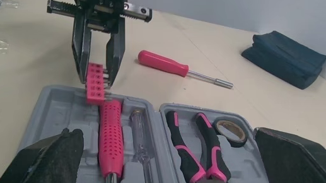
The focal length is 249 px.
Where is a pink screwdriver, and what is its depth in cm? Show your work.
Position in the image: (169, 62)
Edges: (137, 56), (232, 85)
Span in pixels = sqrt((232 - 137)^2 + (85 - 56)^2) = 99 px
Physical span: about 17.6 cm
Distance from the camera = focal length * physical span / span in pixels = 249 * 17.6 / 99 = 44.3 cm
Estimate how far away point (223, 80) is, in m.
0.465
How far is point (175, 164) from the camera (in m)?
0.219
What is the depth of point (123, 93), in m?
0.329
